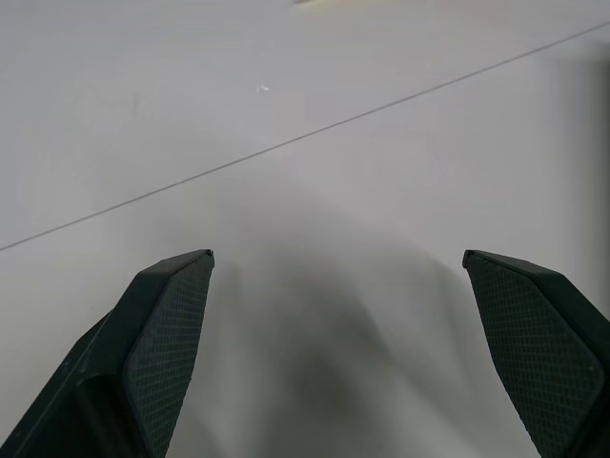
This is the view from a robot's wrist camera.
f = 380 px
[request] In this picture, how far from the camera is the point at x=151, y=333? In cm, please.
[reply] 6.4
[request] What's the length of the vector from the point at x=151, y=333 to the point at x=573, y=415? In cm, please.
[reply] 7.0
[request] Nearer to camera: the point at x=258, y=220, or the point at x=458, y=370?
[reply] point at x=458, y=370
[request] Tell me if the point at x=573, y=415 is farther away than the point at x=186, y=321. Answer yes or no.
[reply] no
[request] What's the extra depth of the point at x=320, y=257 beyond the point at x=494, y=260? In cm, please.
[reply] 4.5
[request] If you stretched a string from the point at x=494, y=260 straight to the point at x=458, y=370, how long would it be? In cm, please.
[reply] 3.7
